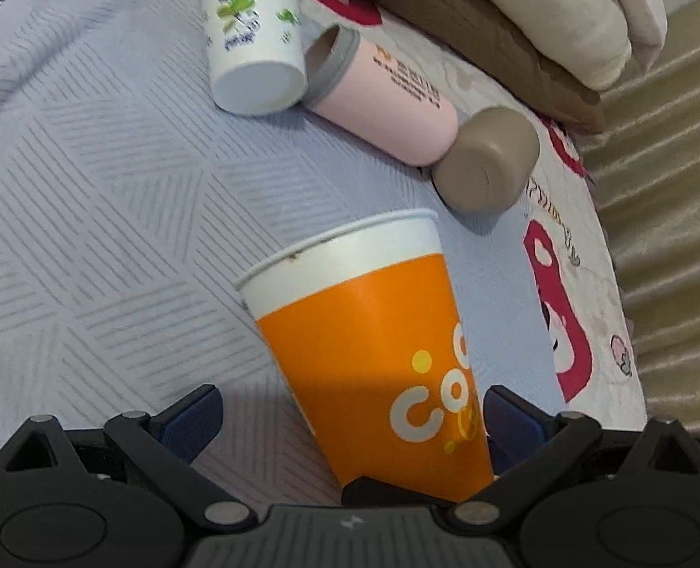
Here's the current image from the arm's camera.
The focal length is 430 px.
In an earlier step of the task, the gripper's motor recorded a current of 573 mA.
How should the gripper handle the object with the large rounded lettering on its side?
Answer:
Gently, to avoid crushing it
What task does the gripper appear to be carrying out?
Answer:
Grasping or placing an orange cup
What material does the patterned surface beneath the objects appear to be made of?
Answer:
Woven fabric
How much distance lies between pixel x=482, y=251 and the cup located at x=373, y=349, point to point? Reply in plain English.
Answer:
9.6 inches or so.
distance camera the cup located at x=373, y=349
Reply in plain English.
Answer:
Its depth is about 5.3 inches.
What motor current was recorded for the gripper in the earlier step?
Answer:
573 mA
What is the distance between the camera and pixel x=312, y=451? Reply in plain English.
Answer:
Its depth is about 7.5 inches.
